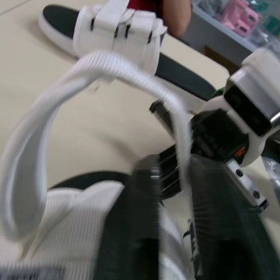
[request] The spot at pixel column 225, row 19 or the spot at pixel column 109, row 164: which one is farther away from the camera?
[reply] the spot at pixel column 225, row 19
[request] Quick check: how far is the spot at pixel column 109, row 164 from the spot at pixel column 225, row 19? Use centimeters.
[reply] 132.5 centimetres
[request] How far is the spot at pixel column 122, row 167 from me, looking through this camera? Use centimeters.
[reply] 22.9 centimetres
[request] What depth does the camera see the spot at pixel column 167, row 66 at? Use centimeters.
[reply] 36.8 centimetres
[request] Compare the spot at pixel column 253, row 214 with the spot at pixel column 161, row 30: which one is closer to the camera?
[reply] the spot at pixel column 253, row 214
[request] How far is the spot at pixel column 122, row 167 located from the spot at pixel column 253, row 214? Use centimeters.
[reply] 17.2 centimetres
